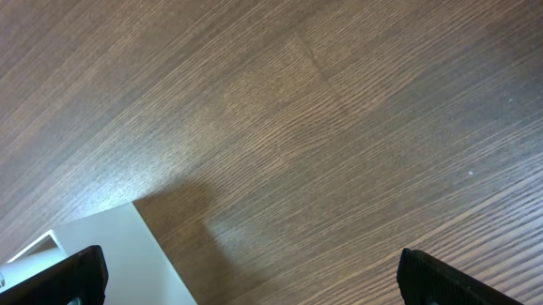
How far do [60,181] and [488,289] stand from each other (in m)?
0.41

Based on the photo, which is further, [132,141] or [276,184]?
[132,141]

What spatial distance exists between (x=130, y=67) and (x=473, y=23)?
332 mm

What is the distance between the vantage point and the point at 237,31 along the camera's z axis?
300 mm

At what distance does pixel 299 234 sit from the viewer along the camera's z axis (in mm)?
300

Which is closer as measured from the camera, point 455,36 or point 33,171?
point 455,36

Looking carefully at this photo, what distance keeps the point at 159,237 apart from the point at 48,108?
20.3cm

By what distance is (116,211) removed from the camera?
0.30 m

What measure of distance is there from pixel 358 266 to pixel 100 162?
296 millimetres

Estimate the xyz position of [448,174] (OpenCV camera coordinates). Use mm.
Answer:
(156, 19, 273)

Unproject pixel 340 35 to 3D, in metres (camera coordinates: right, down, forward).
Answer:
(0.064, -0.109, 0.283)

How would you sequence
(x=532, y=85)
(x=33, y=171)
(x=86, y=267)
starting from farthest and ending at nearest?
(x=33, y=171) > (x=532, y=85) > (x=86, y=267)

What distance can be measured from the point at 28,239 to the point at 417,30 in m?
0.49

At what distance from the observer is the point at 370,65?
0.28m

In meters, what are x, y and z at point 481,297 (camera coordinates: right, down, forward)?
(0.044, 0.031, 0.066)

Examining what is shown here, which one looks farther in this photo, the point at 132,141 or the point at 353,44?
the point at 132,141

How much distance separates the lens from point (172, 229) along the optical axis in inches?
12.79

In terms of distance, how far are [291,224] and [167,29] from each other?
0.24 meters

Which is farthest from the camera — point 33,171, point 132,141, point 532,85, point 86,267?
point 33,171

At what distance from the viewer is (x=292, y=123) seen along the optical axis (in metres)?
0.29

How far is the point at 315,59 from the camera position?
11.35 inches

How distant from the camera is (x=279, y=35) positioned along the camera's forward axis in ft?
0.96

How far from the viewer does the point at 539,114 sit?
25.8 centimetres
